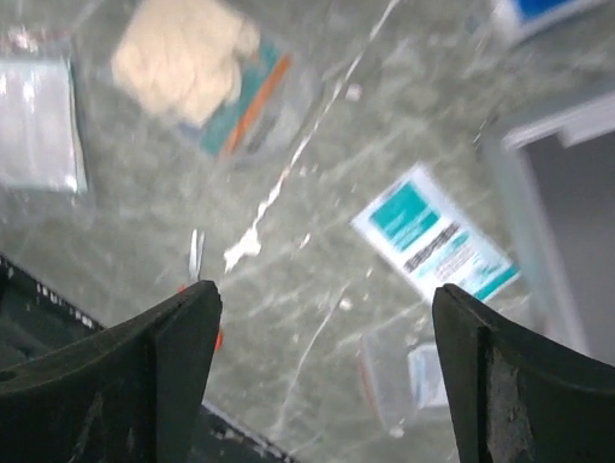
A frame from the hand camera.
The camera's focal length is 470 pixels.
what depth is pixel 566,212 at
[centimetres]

Pixel 566,212 sits about 27.7 centimetres away.

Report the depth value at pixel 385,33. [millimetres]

Depth: 284 millimetres.

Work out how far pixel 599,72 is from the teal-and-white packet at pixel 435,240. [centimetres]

Estimated: 13.7 centimetres.

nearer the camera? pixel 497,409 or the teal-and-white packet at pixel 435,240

I'd say pixel 497,409.

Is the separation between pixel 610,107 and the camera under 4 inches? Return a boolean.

false

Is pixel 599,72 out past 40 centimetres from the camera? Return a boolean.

false

